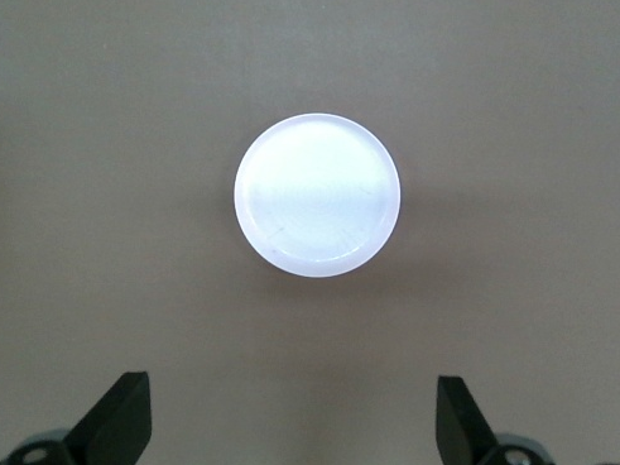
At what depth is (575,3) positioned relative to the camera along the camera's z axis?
1.636 feet

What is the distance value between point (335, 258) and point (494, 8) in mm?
324

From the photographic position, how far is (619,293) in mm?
573

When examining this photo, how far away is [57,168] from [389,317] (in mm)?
421

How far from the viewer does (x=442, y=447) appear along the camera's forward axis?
14.8cm

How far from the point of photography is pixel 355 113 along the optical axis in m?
0.534

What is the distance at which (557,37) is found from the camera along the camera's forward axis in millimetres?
507

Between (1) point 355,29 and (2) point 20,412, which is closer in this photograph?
(1) point 355,29

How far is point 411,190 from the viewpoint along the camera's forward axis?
55.2cm

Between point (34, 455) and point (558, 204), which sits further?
point (558, 204)

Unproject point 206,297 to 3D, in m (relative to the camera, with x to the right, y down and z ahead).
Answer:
(-0.122, 0.077, 0.591)

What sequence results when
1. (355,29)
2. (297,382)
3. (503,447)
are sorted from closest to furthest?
(503,447) < (355,29) < (297,382)

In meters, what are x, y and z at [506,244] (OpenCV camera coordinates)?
(0.231, 0.014, 0.563)

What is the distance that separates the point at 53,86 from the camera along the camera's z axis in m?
0.539

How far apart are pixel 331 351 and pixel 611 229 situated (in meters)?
0.362

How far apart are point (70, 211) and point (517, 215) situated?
0.516 m

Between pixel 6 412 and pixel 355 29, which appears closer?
pixel 355 29

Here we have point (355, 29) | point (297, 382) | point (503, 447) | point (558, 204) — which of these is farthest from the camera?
point (297, 382)

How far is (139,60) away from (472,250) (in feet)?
1.417

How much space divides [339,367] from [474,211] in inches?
9.77

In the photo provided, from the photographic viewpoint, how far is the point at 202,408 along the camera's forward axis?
62.5 centimetres

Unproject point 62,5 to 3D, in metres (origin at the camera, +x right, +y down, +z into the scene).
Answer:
(-0.265, -0.243, 0.518)

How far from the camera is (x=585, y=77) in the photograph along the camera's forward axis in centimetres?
51.6
